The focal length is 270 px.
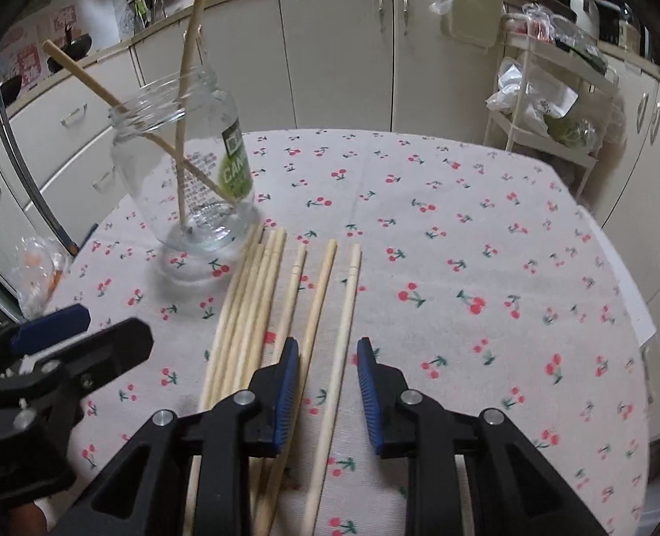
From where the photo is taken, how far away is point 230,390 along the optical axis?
11.8cm

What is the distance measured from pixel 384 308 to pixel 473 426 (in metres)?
0.085

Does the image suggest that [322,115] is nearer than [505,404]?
No

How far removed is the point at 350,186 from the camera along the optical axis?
21.5cm

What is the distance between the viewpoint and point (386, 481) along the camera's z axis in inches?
3.45

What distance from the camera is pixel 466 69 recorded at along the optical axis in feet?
2.024

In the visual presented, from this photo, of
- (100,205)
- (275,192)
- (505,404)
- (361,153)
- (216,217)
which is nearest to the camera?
(505,404)

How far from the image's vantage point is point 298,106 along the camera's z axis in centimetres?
91.2

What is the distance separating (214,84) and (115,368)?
0.147 metres

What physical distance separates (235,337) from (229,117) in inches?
4.83

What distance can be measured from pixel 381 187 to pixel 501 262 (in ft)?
0.361

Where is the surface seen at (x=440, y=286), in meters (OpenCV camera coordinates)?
(0.064, 0.010, 0.149)

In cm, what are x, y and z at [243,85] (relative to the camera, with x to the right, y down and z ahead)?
(-34.0, -72.8, 86.3)

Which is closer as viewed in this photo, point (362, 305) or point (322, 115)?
point (362, 305)

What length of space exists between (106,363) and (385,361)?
120 mm

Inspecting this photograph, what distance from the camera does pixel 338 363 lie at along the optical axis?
0.413 ft

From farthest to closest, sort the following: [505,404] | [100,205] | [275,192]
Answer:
[100,205]
[275,192]
[505,404]

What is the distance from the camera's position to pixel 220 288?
15.9cm

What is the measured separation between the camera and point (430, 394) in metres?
0.111

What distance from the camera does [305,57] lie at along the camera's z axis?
0.742m

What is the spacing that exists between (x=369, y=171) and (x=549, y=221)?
0.169 meters

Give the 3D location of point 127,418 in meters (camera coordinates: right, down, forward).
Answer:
(-0.114, 0.083, 0.103)

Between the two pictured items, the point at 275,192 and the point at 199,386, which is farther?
the point at 275,192
